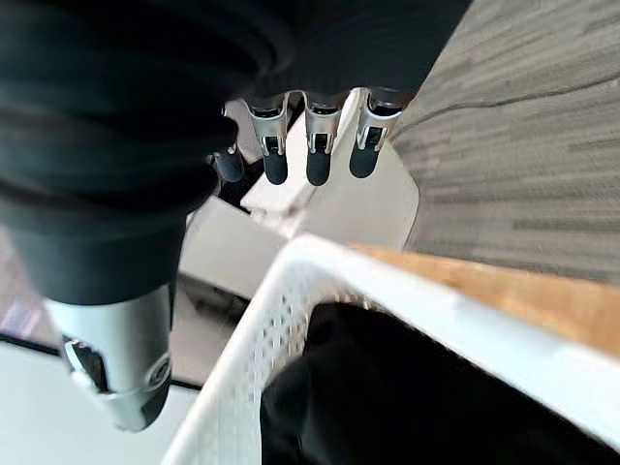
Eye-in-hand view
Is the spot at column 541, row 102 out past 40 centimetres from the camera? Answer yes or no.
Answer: yes
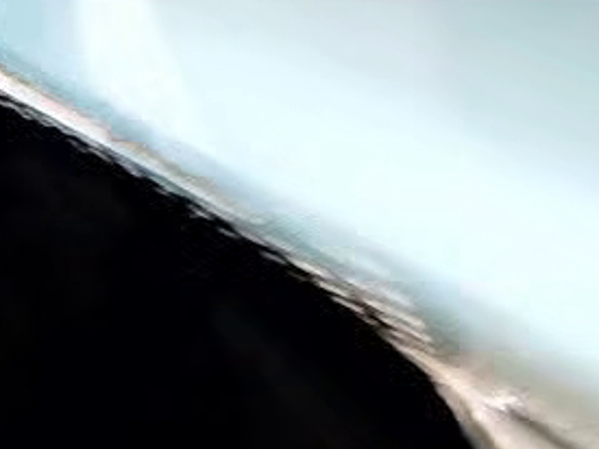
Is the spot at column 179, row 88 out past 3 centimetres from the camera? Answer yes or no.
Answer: yes
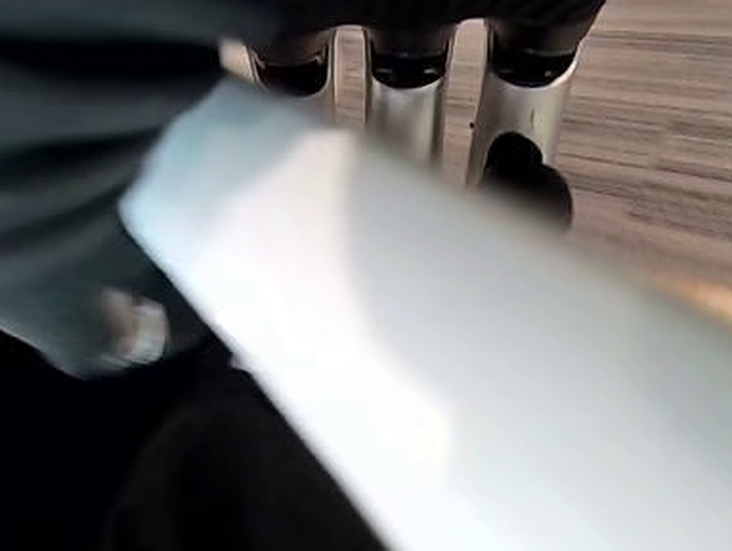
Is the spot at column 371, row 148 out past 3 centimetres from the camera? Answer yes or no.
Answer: yes
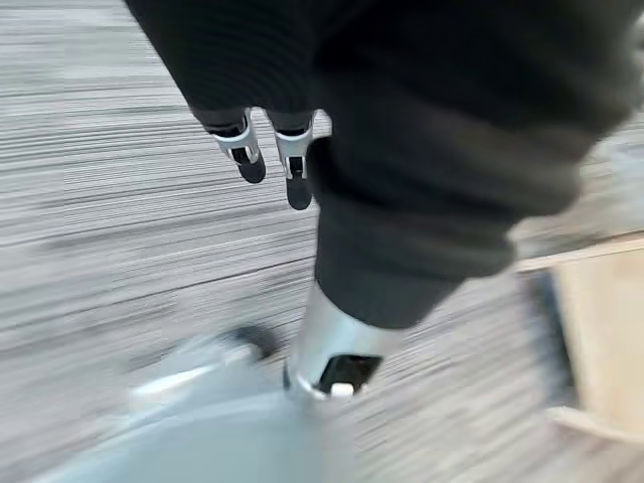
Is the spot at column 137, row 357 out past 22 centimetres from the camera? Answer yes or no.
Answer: yes
